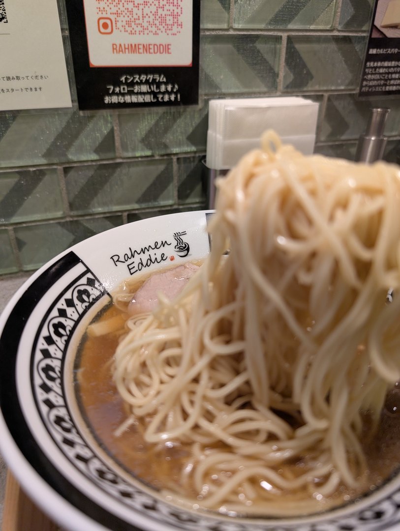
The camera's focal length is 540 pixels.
I'd like the real length of the napkin dispenser seen at (251,127), please. Answer in centimeters. Tell me briefly.
Answer:
About 11.6 cm, I think.
I'd like the distance from the camera to the stainless steel dispenser seen at (373,137). Answer in centimeters. Tell me briefly.
Answer:
Approximately 58.9 cm.
Please estimate how far the napkin dispenser seen at (251,127) lies from the stainless steel dispenser seen at (373,137). Answer in centimeters. Answer in a sentence.
Answer:
My estimate is 15.6 cm.
